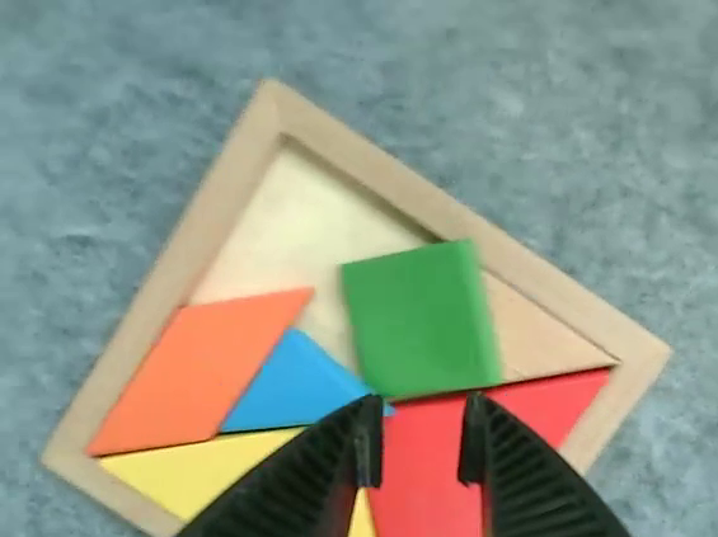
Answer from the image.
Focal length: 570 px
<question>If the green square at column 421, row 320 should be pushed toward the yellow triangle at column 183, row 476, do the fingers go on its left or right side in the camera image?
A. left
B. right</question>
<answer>B</answer>
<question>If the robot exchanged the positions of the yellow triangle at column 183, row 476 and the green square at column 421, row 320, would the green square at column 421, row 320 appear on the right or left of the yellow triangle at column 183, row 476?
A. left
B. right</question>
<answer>A</answer>
